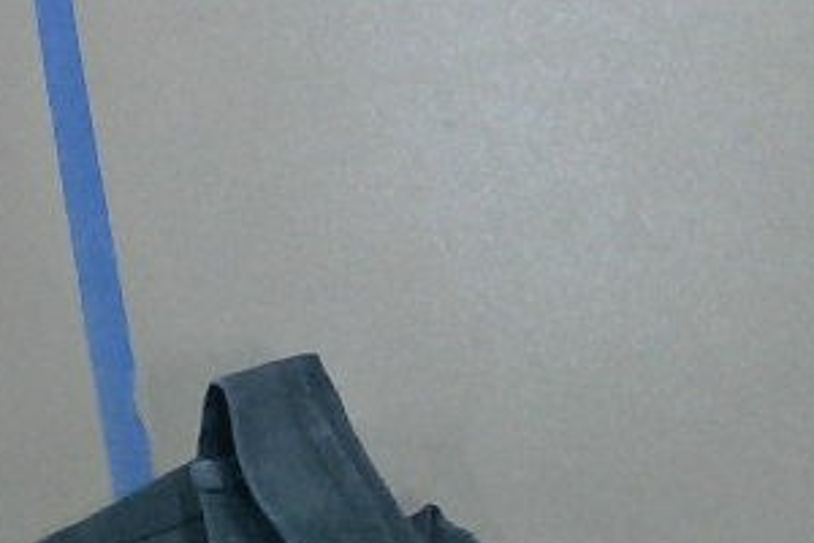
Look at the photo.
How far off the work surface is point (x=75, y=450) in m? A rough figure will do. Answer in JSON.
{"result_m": 0.00}
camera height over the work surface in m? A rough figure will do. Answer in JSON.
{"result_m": 0.27}
